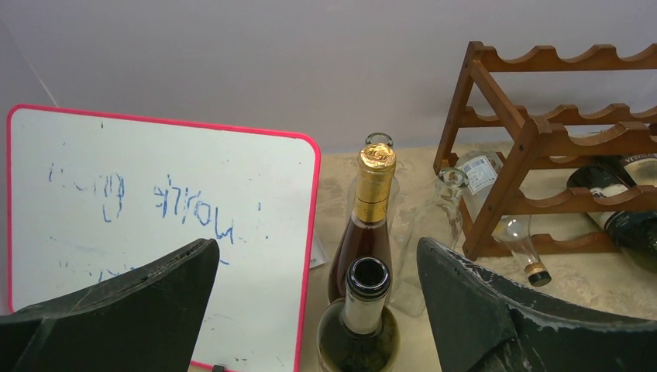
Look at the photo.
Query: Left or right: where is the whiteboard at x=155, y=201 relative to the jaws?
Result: left
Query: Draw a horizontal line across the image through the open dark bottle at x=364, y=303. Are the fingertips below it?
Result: No.
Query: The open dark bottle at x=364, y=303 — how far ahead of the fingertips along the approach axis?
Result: About 1.1 cm along the axis.
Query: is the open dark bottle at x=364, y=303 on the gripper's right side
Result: yes
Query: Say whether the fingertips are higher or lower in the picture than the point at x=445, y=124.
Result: The fingertips are lower in the picture.
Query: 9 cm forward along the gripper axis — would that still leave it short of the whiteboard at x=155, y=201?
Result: yes
